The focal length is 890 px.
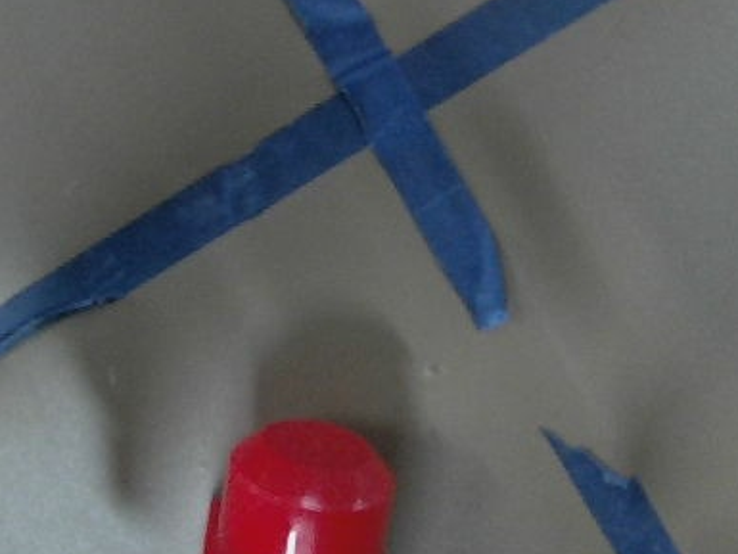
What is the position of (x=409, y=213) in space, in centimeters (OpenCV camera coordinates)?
(0.7, -1.1, 15.0)

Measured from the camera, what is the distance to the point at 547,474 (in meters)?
0.17

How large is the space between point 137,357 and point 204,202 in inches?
1.19

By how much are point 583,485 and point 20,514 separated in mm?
103

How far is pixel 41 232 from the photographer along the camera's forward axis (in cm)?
14.4

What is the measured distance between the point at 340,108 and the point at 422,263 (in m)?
0.03

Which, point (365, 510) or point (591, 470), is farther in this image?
point (591, 470)

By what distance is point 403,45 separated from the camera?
0.14m

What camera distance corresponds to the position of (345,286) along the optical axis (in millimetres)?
152

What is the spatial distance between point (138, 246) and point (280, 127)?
3.1 cm

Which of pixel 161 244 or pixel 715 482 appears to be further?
pixel 715 482

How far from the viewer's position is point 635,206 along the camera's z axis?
0.506ft

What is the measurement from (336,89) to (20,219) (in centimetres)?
5.7

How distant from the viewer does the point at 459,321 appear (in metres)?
0.16

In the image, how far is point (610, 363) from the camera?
6.33 inches

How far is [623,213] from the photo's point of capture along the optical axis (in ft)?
0.51

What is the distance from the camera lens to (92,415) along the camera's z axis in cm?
15.4

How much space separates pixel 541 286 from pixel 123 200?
73 mm

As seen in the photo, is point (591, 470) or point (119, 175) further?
point (591, 470)

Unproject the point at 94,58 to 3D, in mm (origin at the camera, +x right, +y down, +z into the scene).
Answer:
(-44, -35, 139)

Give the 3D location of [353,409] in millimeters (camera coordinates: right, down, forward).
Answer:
(-3, 23, 158)
